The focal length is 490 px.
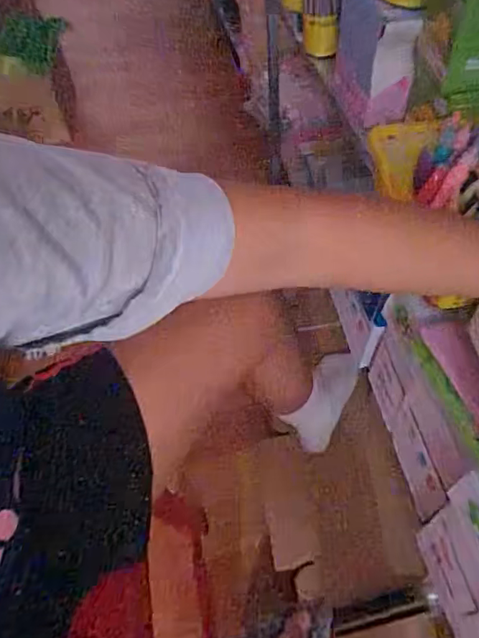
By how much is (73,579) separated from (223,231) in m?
0.37

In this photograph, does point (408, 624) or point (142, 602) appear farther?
point (408, 624)

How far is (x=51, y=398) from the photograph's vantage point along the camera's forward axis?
1.596 ft

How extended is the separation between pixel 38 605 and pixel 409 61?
1.994ft

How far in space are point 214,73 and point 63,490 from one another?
1.01 meters

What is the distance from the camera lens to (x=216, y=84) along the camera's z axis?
1.15 meters

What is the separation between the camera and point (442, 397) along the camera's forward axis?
0.51 m

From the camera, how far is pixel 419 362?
0.54 metres

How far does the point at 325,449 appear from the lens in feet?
2.89

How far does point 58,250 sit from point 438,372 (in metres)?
0.42

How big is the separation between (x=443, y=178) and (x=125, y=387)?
0.38m

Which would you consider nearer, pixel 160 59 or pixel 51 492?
pixel 51 492

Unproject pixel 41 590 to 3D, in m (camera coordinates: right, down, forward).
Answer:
(-0.150, 0.205, 0.458)

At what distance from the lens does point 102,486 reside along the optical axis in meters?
0.50

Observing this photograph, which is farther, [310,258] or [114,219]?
[310,258]

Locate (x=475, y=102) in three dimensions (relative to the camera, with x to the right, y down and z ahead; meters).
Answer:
(0.268, -0.246, 0.493)

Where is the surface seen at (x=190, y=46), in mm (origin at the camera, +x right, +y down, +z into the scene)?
(-121, -660, 1107)

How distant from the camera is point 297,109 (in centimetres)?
99.8

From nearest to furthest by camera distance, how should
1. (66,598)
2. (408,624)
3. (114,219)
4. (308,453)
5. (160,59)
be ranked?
(114,219)
(66,598)
(408,624)
(308,453)
(160,59)

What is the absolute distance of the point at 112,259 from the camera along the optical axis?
0.711 feet

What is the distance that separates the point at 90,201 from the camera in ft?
0.67

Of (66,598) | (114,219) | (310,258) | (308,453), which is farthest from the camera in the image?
(308,453)

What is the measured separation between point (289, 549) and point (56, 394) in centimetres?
55.5
